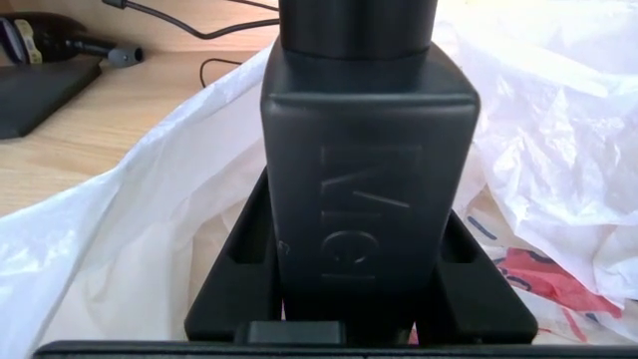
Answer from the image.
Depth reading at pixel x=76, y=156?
10.1 inches
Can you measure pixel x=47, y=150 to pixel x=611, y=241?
14.5 inches
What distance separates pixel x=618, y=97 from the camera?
5.0 inches
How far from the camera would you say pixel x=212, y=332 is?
2.5 inches
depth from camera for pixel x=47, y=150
10.5 inches
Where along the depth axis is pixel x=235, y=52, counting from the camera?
16.5 inches
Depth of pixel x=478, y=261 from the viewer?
3.2 inches
